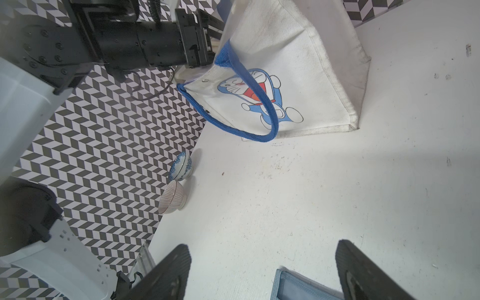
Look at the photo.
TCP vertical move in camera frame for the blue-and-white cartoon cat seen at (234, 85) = Up
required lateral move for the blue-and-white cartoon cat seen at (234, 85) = Left
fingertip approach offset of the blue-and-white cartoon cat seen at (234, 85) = 10 in
